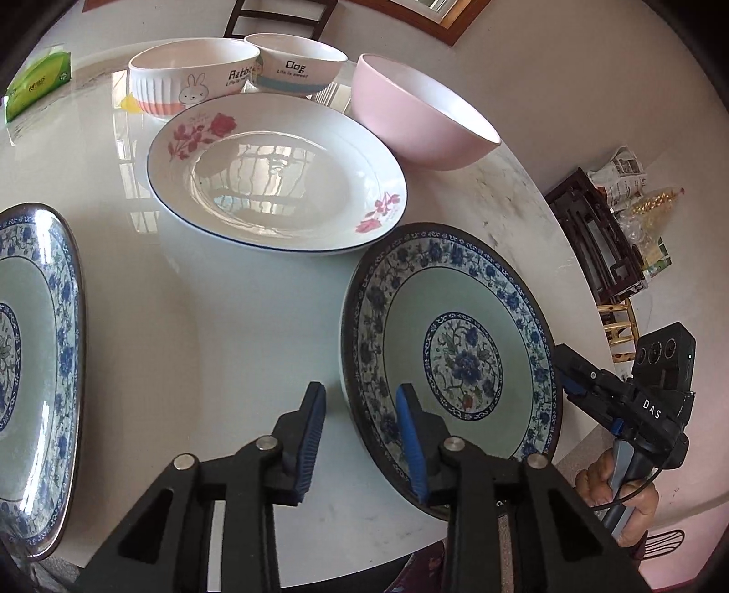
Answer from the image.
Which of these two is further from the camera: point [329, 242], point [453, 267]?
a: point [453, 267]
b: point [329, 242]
a
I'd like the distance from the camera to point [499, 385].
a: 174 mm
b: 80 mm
a
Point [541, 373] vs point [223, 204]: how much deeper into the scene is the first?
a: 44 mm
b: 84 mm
a
